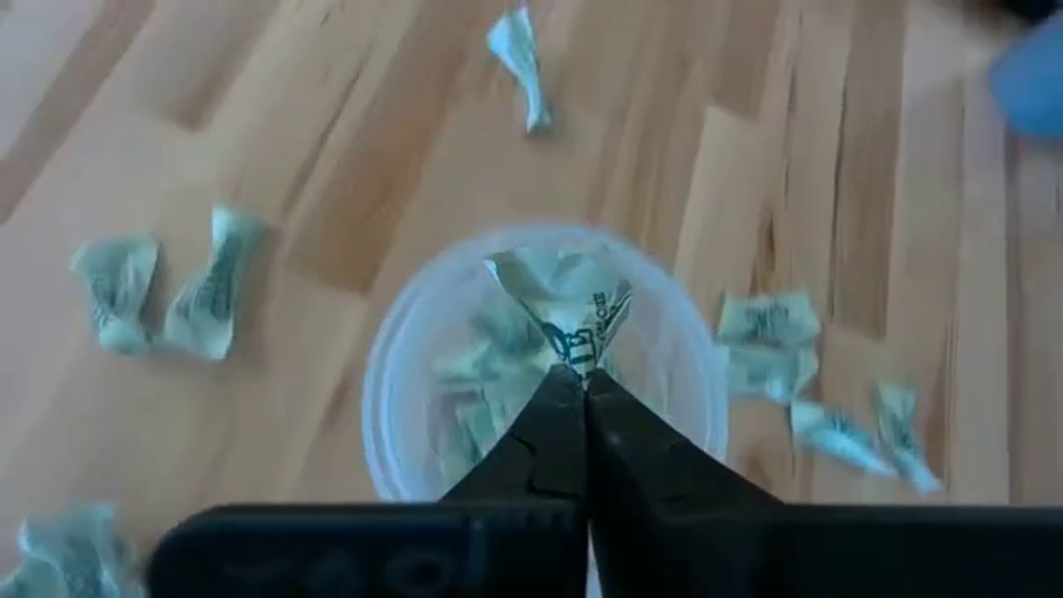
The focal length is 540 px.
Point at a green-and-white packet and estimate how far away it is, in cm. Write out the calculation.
Location: (201, 314)
Opposite edges: (191, 353), (237, 213)
Size in pixels = √((237 − 191)² + (353 − 213)²) = 147 px
Actual size ≈ 5.9 cm
Distance from the camera = focal length × actual size / size in pixels = 540 × 5.9 / 147 = 21.7 cm
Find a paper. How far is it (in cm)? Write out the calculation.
Location: (112, 264)
Opposite edges: (106, 348), (116, 240)
Size in pixels = √((116 − 106)² + (348 − 240)²) = 108 px
Actual size ≈ 4.3 cm
Distance from the camera = focal length × actual size / size in pixels = 540 × 4.3 / 108 = 21.5 cm
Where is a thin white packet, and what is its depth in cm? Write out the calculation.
Location: (894, 399)
Opposite edges: (888, 385), (920, 492)
Size in pixels = √((920 − 888)² + (492 − 385)²) = 112 px
Actual size ≈ 5.7 cm
Distance from the camera = focal length × actual size / size in pixels = 540 × 5.7 / 112 = 27.5 cm
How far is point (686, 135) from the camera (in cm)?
29.8
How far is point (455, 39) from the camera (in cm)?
27.4
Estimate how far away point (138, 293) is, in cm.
20.5
